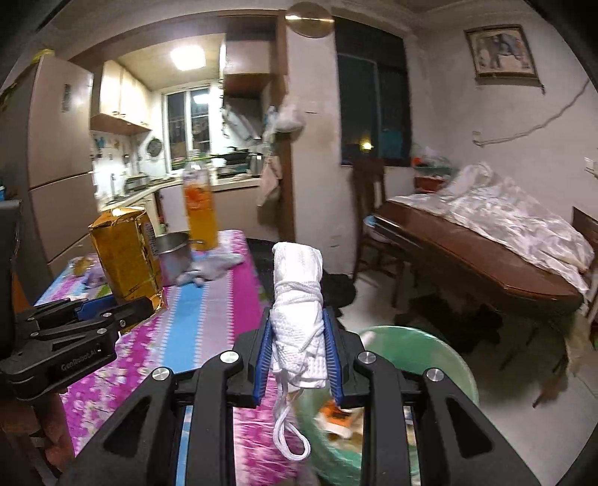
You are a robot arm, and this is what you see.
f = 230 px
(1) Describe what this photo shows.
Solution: A black gripper holds a bundled white cloth in a home, with a colourful striped and floral tablecloth, a green bin, a dark wooden table and a kitchen behind.
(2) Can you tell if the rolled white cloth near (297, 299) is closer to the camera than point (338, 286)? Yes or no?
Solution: Yes.
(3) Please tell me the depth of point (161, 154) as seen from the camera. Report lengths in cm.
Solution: Roughly 280.1 cm.
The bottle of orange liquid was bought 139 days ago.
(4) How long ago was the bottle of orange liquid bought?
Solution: 139 days ago
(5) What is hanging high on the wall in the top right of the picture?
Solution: It is a framed picture.
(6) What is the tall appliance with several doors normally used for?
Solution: Keeping food cold
